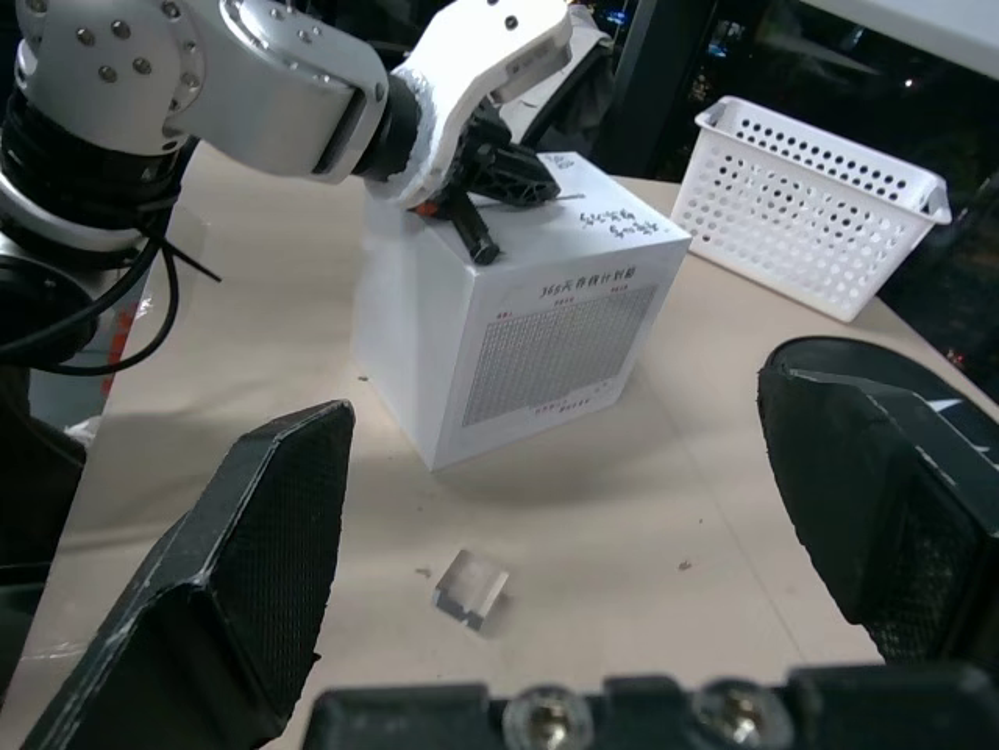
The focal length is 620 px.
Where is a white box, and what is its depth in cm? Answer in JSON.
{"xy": [479, 355], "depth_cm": 34.6}
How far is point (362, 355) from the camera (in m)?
0.437
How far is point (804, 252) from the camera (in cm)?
63.0
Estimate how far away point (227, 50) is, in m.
0.210
